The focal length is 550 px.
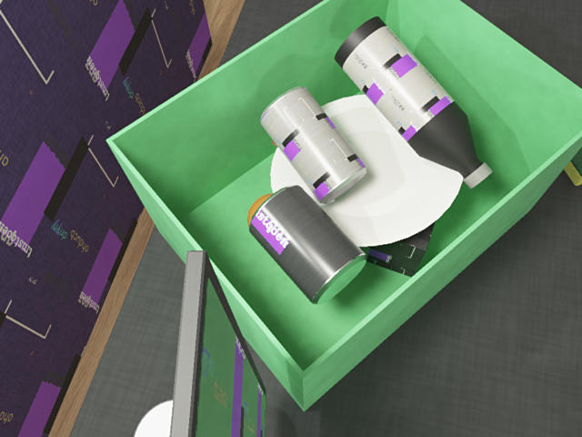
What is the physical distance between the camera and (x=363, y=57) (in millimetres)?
597

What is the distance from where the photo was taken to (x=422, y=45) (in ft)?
2.303

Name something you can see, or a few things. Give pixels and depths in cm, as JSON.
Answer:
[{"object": "can", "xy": [312, 144], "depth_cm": 58.8}, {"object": "bottle", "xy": [411, 99], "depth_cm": 58.7}]

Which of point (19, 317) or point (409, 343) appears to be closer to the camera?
point (409, 343)

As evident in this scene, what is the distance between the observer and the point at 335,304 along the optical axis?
0.686m

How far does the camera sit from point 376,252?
672mm

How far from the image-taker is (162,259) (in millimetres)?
722

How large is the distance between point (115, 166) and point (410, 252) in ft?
2.919

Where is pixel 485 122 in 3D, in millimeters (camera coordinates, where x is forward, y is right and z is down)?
(695, 247, -122)

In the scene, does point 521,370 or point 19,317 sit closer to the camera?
point 521,370

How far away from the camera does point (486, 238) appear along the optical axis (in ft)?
2.025

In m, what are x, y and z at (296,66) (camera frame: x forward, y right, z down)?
(0.667, 0.007, -0.185)

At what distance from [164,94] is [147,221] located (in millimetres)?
352

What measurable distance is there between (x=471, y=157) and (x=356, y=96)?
0.187 metres

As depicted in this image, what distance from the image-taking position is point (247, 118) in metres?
0.677

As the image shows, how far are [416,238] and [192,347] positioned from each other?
450 millimetres

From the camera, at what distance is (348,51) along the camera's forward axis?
1.981 ft

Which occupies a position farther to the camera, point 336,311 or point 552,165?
point 336,311
